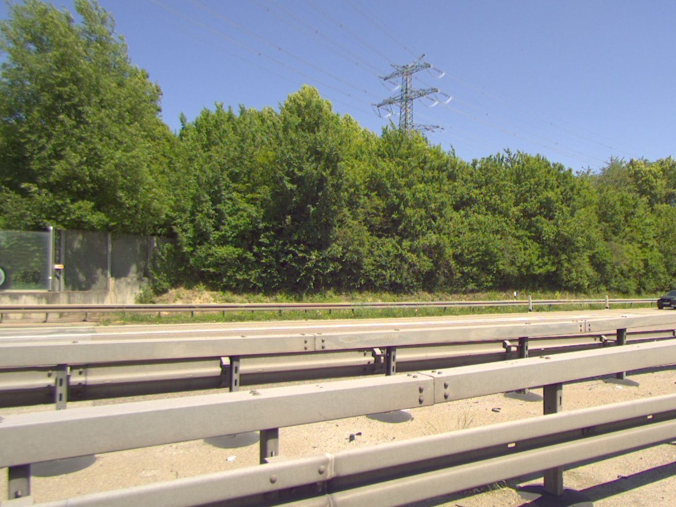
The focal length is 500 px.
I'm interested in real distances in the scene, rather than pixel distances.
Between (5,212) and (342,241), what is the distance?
52.4 ft

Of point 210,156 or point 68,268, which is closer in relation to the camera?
point 68,268

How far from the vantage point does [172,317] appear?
2143cm

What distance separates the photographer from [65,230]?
22.9 metres

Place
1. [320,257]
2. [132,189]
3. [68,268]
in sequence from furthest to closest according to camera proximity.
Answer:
1. [320,257]
2. [132,189]
3. [68,268]

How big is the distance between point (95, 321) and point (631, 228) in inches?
2082

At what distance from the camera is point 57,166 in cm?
2172

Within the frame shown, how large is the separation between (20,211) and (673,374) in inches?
941

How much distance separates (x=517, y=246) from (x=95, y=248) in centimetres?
3009

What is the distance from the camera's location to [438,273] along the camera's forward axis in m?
34.3

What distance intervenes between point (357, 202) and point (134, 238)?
1313cm

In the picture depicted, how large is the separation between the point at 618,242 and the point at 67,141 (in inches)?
1880

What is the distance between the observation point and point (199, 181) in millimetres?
26872

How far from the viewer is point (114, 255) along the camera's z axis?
2483cm

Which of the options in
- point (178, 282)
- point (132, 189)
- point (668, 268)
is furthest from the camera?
point (668, 268)

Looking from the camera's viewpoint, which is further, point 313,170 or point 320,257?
point 320,257

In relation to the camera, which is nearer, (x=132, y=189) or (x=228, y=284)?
(x=132, y=189)

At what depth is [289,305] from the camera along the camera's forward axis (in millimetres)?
24207

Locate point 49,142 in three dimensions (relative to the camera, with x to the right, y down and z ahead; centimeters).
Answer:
(-1195, -443, 2228)

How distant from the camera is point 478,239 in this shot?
35.7 metres

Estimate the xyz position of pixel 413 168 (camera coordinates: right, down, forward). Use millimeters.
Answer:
(5035, -5394, 32872)

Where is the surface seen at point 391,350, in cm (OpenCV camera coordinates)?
(62, 107, 565)

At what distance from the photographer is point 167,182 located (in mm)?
25600
